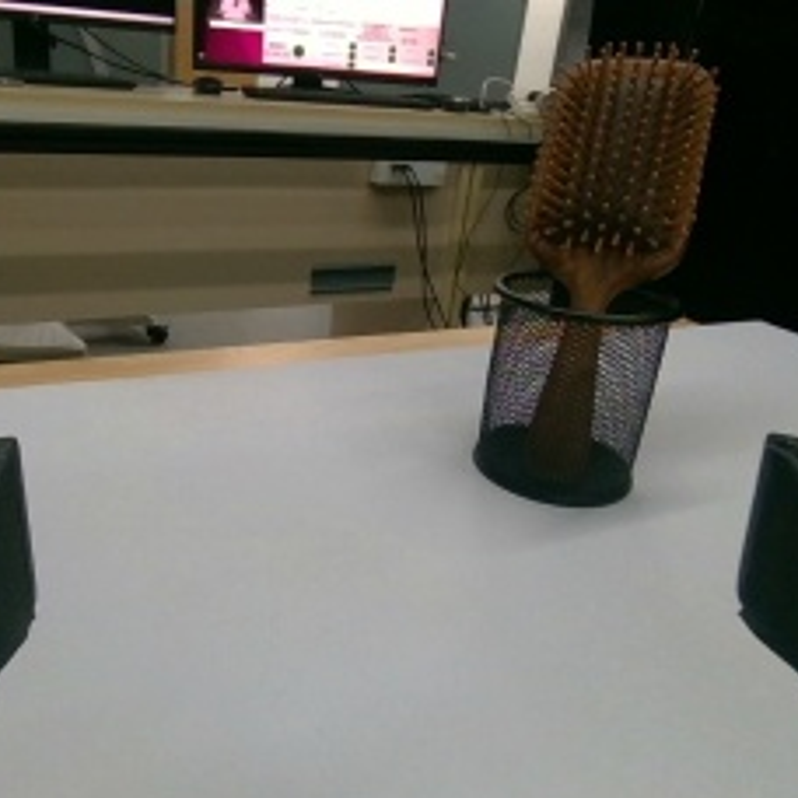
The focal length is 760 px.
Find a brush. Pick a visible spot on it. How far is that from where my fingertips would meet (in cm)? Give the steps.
Where the fingertips would meet: at (370, 463), depth: about 11.2 cm
Brush: at (628, 113), depth: about 37.6 cm
Ahead = object depth - fingertip depth = 37.6 - 11.2 = 26.4 cm
Right of the fingertips: about 15.4 cm
Down from the fingertips: about -15.9 cm
Total distance = sqrt(ahead^2 + right^2 + down^2) = sqrt(26.4^2 + 15.4^2 + (-15.9)^2) = 34.5 cm
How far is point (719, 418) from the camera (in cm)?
49.2
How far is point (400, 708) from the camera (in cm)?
24.4
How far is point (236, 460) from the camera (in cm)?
39.3
